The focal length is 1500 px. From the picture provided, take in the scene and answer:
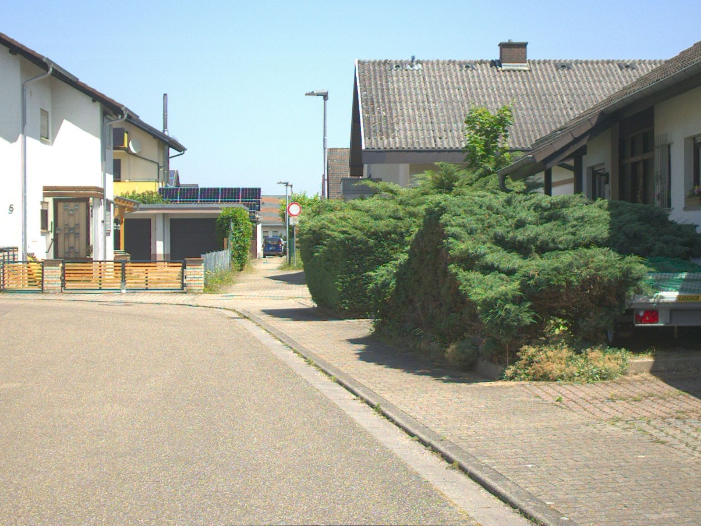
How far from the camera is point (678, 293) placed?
619 inches

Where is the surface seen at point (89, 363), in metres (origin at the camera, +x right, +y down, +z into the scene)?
(-3.10, 1.19, 17.84)

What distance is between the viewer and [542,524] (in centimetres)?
821

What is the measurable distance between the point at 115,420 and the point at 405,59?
37774 mm

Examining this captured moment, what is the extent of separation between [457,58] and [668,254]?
3228cm

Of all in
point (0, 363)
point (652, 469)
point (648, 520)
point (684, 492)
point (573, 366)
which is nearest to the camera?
point (648, 520)

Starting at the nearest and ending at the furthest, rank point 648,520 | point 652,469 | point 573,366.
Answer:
1. point 648,520
2. point 652,469
3. point 573,366

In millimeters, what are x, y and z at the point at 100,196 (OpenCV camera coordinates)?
(-7918, -2104, 47594)

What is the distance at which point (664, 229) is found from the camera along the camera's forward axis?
1817 cm

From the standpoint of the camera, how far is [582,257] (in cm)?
1555

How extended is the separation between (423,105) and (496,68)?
13.0 ft

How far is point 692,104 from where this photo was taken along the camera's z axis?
71.1 feet

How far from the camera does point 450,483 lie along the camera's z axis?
9607mm

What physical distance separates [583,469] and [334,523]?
236 cm

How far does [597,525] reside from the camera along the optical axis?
26.5 feet

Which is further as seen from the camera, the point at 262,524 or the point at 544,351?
the point at 544,351

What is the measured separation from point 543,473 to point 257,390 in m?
5.65

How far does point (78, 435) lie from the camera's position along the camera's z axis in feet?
38.0

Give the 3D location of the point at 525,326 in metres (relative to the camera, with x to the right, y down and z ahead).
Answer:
(1.77, 0.64, 15.17)

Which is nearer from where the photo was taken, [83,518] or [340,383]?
[83,518]

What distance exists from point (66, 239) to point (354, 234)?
23045mm

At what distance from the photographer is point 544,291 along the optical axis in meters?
15.2

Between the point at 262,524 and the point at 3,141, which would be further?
the point at 3,141
